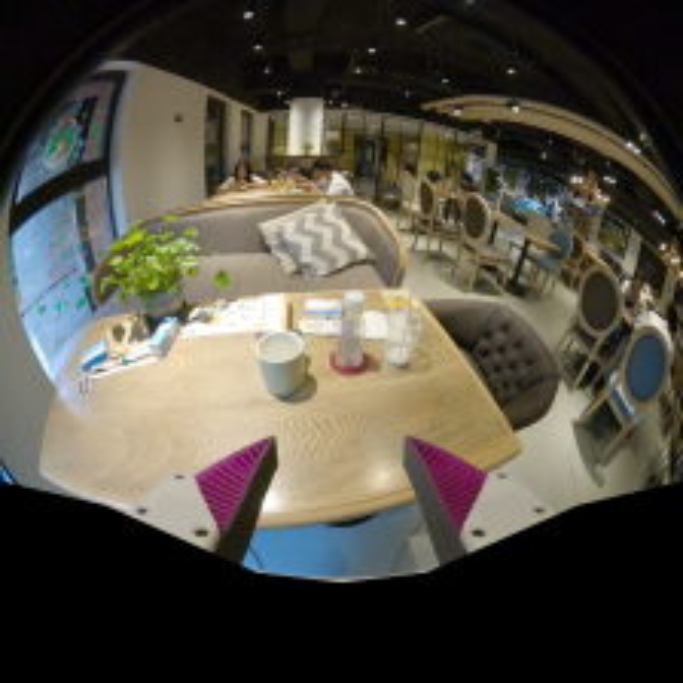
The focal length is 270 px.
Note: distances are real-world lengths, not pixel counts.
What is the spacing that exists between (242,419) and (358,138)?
21.253 ft

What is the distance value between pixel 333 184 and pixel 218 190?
4.503 feet

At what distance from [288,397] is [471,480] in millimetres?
436

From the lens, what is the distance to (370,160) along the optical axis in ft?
16.789

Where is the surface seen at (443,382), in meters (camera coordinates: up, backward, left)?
(-0.092, -0.553, -0.223)

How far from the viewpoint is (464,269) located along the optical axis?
116.13 inches

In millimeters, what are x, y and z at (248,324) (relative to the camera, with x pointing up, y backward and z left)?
(41, -661, 241)

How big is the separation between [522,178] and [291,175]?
5.539m

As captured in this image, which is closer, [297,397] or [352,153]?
[297,397]

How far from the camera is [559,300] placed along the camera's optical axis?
2.719m

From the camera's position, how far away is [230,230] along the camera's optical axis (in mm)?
1413

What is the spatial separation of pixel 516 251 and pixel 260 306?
4.684 metres

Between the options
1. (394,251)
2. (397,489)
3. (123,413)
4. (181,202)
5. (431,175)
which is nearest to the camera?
(397,489)

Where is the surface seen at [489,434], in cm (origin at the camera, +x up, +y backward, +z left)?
(-18.7, -44.9, -29.4)

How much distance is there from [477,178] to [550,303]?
437.8cm

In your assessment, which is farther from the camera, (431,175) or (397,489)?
(431,175)

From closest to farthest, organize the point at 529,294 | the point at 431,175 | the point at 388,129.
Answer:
the point at 529,294 < the point at 431,175 < the point at 388,129

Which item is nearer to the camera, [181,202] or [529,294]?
[181,202]

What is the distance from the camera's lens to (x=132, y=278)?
0.510 m

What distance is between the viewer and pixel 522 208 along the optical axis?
4.717 metres

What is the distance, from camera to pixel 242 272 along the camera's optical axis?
1325 mm

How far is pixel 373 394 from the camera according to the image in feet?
1.701

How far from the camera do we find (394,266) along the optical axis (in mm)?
1275
